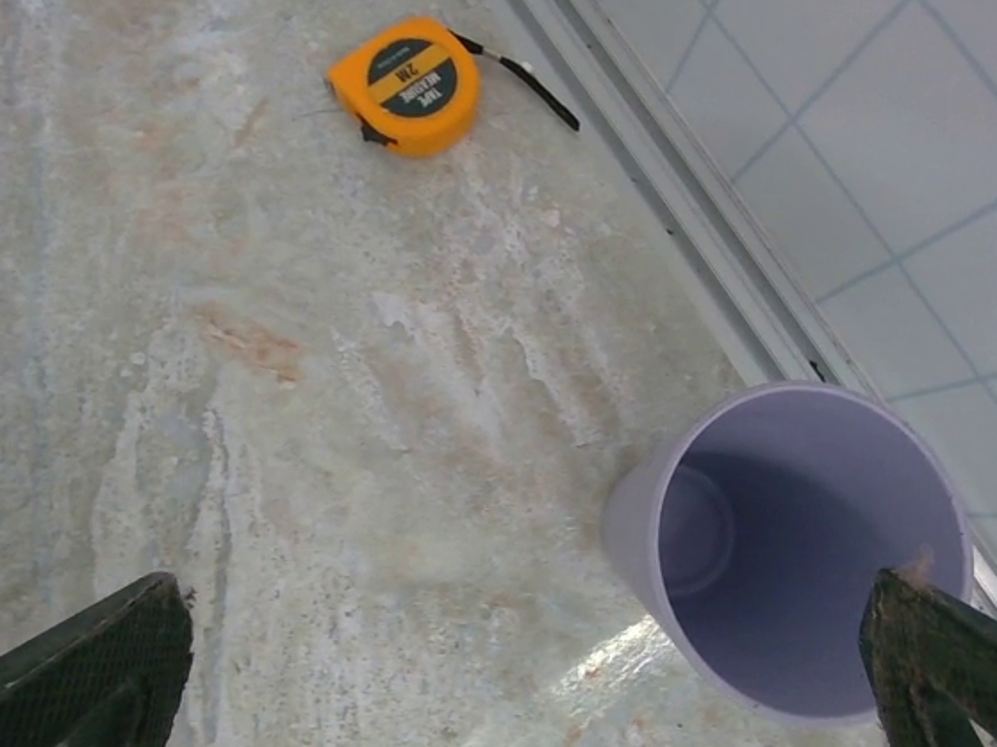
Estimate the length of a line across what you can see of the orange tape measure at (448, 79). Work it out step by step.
True span ≈ 5.5 cm
Endpoints: (438, 22), (459, 138)
Span in the image = √((459 - 438)² + (138 - 22)²) = 118 px
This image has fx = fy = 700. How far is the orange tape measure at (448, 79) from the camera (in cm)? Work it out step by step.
Depth = focal length · true span / span in the image = 700 · 5.5 / 118 = 32.6 cm
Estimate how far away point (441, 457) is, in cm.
30.3
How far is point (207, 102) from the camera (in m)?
0.329
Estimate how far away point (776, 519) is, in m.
0.272
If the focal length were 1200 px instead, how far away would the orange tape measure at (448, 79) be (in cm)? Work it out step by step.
Depth = focal length · true span / span in the image = 1200 · 5.5 / 118 = 55.9 cm
